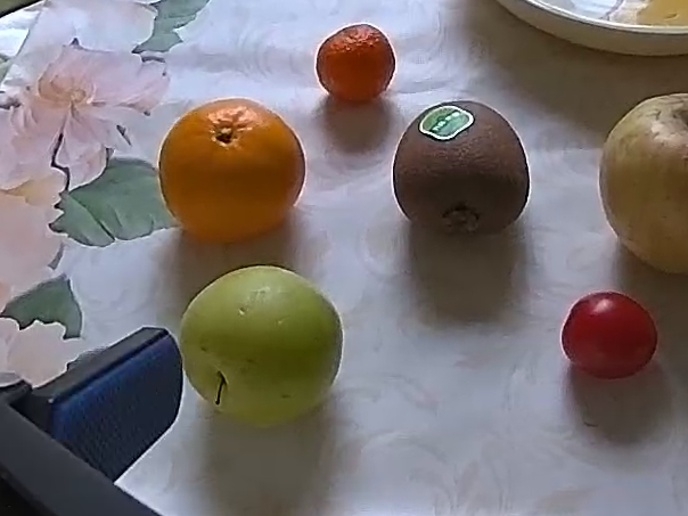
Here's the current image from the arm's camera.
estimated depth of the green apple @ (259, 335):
10 in
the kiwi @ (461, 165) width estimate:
2 in
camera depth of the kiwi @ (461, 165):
12 in
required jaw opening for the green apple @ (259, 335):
2 in
